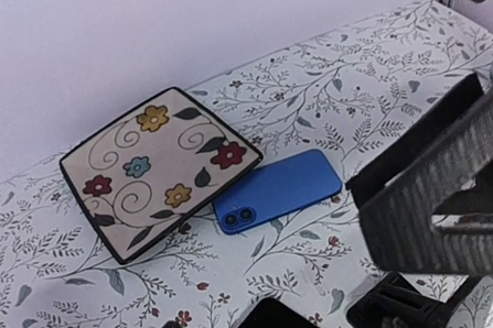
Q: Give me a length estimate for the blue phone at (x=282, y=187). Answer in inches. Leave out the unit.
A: 5.7
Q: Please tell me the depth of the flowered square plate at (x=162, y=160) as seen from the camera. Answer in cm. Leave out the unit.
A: 46.5
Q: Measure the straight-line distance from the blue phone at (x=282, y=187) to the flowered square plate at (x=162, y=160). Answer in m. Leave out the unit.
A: 0.160
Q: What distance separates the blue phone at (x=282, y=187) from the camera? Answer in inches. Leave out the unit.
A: 16.9
